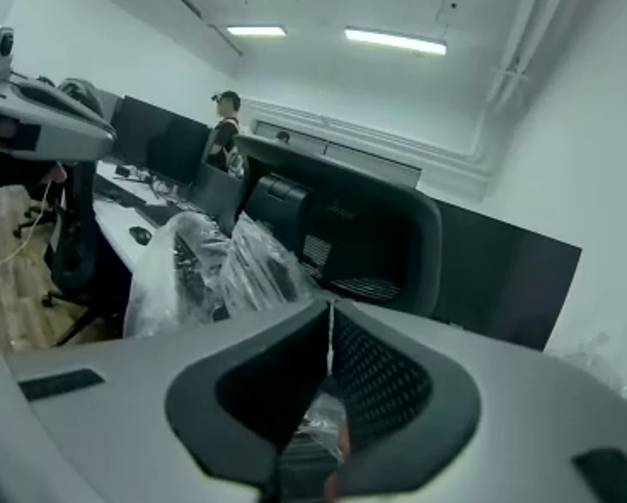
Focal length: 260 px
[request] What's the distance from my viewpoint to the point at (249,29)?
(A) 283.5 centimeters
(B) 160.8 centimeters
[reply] (A) 283.5 centimeters
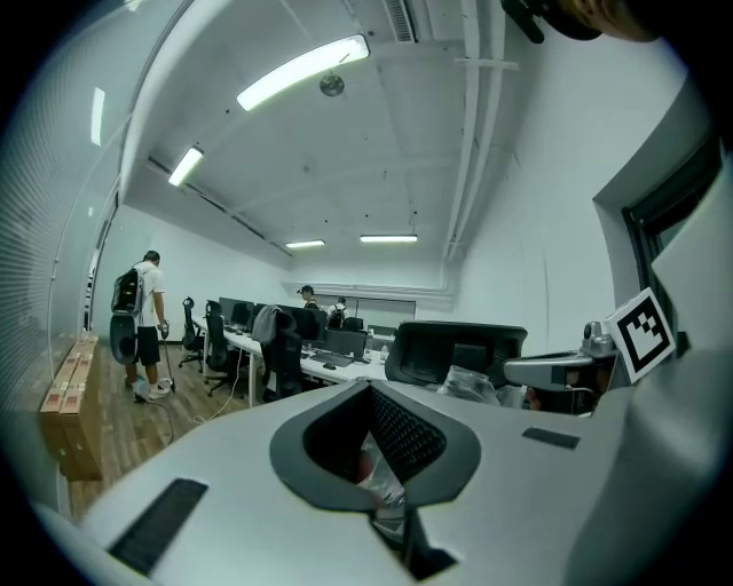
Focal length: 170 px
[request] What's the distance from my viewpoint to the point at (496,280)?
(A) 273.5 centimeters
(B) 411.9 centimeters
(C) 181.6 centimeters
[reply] (C) 181.6 centimeters
